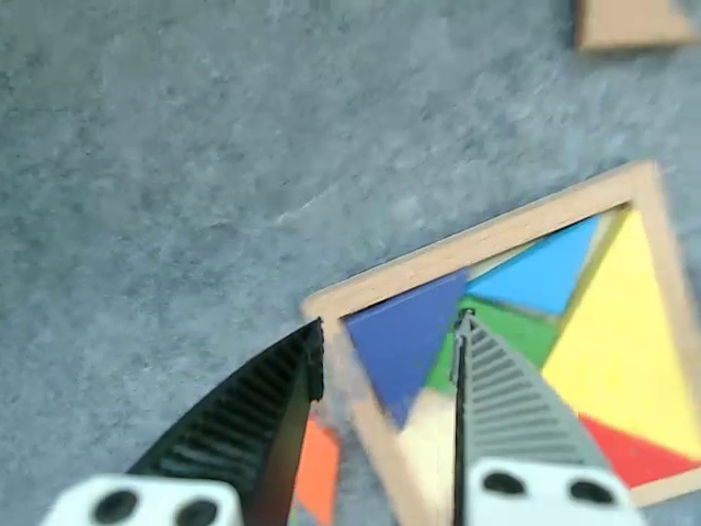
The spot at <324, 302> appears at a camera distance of 17.5 centimeters.
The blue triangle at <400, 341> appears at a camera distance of 17.6 centimeters.
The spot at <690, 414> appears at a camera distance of 17.4 centimeters.
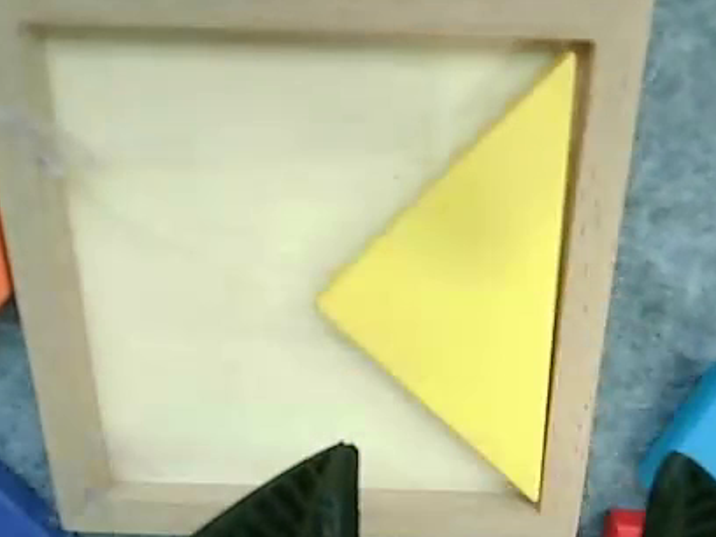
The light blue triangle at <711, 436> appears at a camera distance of 16.4 centimeters.
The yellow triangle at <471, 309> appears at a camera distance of 16.0 centimeters.
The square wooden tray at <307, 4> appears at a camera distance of 14.5 centimeters.
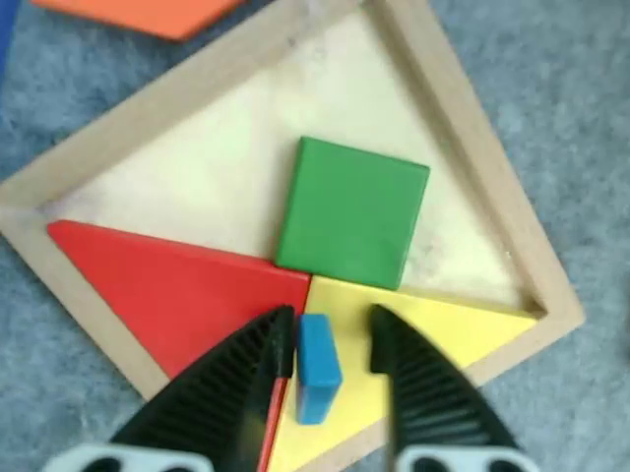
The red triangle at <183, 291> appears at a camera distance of 12.0 centimeters.
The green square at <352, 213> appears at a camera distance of 11.9 centimeters.
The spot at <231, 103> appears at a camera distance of 11.7 centimeters.
